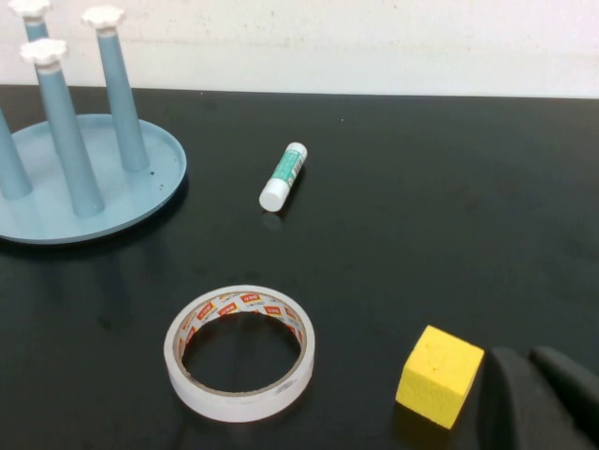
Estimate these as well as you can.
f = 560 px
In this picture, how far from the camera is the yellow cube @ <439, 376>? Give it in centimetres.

31.0 centimetres.

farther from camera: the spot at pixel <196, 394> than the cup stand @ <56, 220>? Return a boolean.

False

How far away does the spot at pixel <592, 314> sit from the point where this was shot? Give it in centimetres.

39.5 centimetres.

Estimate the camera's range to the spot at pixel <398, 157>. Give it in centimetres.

53.7 centimetres.

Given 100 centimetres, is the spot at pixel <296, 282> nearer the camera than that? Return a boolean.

True

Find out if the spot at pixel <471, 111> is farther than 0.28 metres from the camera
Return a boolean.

True

